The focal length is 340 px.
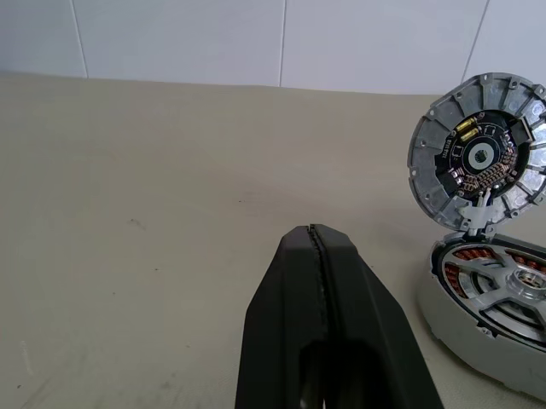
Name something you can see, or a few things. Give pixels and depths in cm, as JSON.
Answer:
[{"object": "round dark-grey lid", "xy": [479, 152], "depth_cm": 19.8}]

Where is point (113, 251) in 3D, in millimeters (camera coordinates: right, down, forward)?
(-96, 26, 201)

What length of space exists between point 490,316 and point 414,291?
1.72 inches

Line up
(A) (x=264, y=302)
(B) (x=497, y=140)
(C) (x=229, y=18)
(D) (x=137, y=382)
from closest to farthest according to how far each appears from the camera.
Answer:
(A) (x=264, y=302), (D) (x=137, y=382), (B) (x=497, y=140), (C) (x=229, y=18)

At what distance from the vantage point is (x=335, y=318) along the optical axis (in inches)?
2.45

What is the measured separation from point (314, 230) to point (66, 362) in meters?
0.13

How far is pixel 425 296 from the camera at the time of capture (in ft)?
0.58

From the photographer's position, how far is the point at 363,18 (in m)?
0.58

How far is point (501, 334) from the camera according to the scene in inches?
5.68

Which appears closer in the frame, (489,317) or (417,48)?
(489,317)

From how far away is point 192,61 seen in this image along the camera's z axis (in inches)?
23.01

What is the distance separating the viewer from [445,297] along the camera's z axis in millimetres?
161

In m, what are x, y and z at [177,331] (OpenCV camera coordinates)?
(-0.044, 0.057, 0.156)

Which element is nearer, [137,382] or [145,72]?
[137,382]

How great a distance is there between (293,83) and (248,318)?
2.014 ft

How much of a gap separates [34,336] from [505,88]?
27.2 cm

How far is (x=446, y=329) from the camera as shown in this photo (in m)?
0.16

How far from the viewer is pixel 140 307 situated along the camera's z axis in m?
0.17
